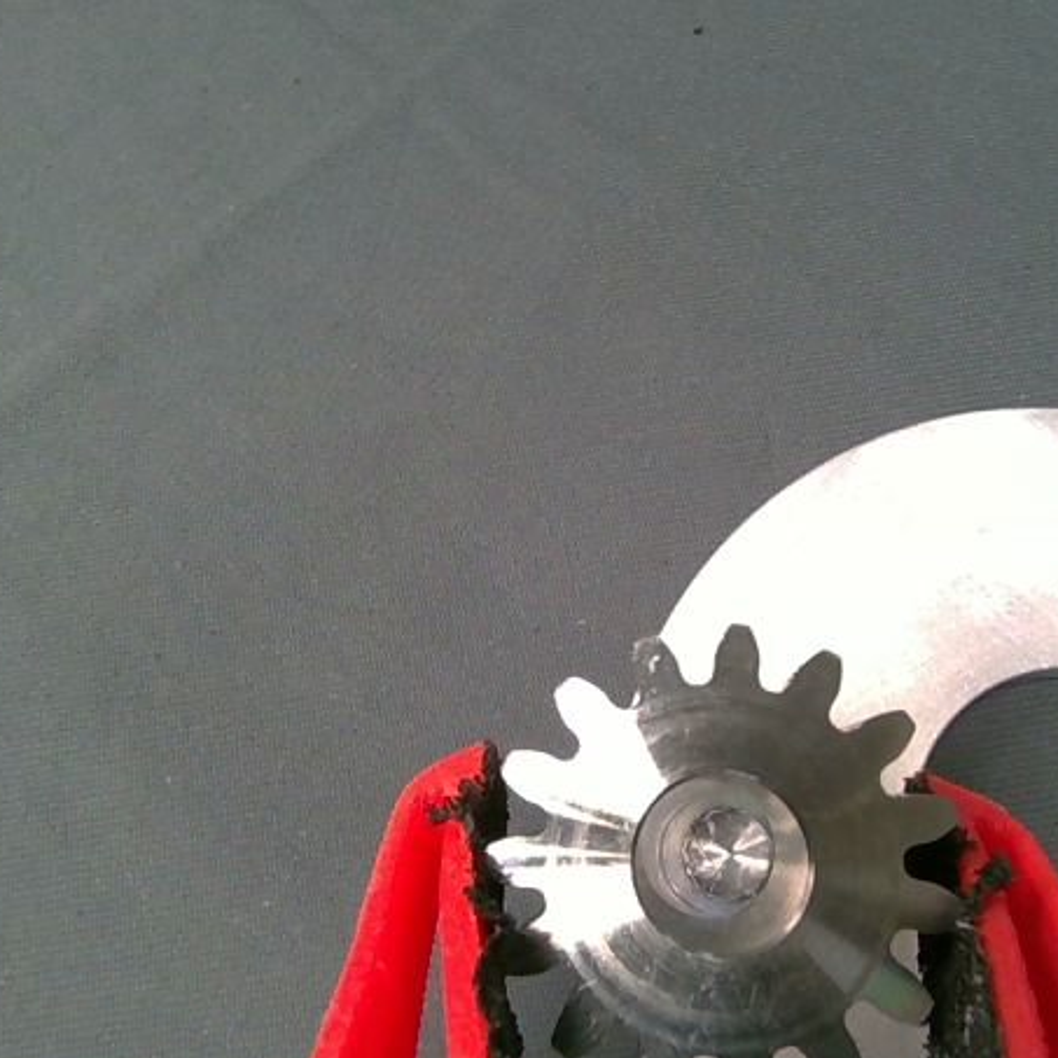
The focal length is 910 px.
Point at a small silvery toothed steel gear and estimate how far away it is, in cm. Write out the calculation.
Pixel: (718, 862)
Edge pixels: (656, 639), (795, 1046)
Span in pixels = √((795 − 656)² + (1046 − 639)²) = 430 px
Physical span ≈ 3.6 cm
Distance from the camera = focal length × physical span ÷ span in pixels = 910 × 3.6 ÷ 430 = 7.6 cm
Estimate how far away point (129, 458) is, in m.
0.155
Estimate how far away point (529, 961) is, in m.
0.076
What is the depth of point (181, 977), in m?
0.131
